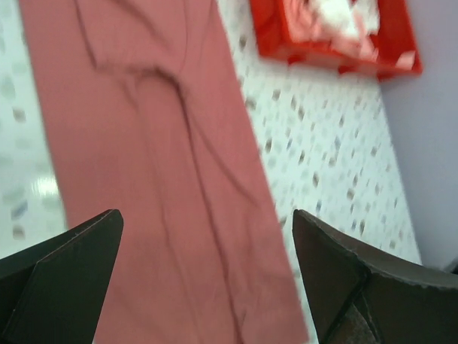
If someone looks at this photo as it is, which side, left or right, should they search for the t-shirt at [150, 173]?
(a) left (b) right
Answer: (a)
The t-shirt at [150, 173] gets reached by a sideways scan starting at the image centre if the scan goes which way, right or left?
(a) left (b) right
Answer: (a)
